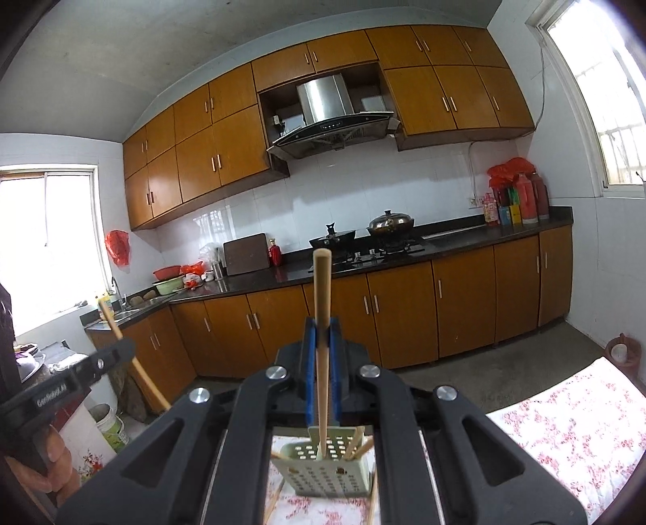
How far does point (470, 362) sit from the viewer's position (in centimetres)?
129.9

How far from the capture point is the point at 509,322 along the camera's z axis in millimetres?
1247

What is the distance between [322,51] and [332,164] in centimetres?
92.4

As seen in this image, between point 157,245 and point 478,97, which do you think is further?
point 157,245

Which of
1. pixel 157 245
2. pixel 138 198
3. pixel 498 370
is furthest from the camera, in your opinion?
pixel 157 245

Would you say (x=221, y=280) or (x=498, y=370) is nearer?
(x=498, y=370)

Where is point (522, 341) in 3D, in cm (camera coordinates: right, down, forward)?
(140.3, 54.3, 125.1)

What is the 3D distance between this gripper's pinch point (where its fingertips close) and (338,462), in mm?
241

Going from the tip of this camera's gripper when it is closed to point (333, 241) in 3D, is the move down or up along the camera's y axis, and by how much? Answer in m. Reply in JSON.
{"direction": "up", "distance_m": 0.170}

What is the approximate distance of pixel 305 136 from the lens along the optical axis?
1.399 metres

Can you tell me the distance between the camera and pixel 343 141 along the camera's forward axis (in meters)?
1.635

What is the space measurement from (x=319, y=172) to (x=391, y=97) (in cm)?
81.2

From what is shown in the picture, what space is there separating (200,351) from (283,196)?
1.417m

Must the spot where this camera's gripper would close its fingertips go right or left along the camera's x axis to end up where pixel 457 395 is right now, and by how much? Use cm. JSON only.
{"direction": "right", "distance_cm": 4.1}

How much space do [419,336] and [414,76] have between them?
67.55 inches

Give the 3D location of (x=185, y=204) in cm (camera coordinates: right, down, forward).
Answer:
(-112.0, -48.1, 178.3)

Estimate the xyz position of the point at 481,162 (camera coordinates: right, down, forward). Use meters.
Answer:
(1.287, -0.820, 1.584)

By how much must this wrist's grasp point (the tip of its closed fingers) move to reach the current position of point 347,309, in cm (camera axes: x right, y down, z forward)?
(14.5, 23.1, 129.3)

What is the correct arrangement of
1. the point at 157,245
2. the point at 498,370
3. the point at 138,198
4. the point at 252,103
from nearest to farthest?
1. the point at 498,370
2. the point at 252,103
3. the point at 138,198
4. the point at 157,245

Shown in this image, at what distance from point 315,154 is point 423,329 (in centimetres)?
149.4

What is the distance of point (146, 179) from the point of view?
5.760 ft

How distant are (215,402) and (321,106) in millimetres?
1785

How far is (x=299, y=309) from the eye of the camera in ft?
4.828

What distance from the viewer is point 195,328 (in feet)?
5.464

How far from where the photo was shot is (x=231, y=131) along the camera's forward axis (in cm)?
153.6

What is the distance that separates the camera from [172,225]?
2.227 m
